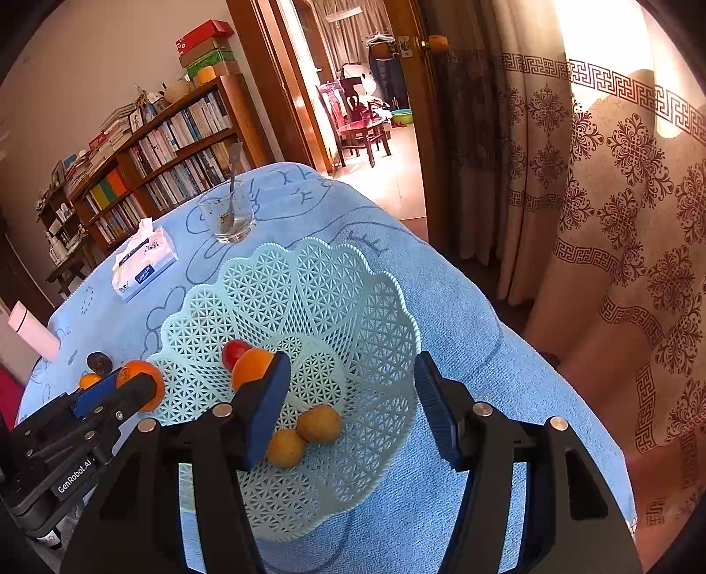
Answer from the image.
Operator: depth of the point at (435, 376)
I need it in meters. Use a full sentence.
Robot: The distance between the lens and the point at (435, 376) is 0.095 metres.
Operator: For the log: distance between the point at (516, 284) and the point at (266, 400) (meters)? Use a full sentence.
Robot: The straight-line distance between the point at (516, 284) and the point at (266, 400) is 0.982 metres.
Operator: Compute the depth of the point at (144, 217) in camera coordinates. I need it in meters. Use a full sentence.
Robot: Seen from the camera, the point at (144, 217) lies at a depth of 1.336 metres.
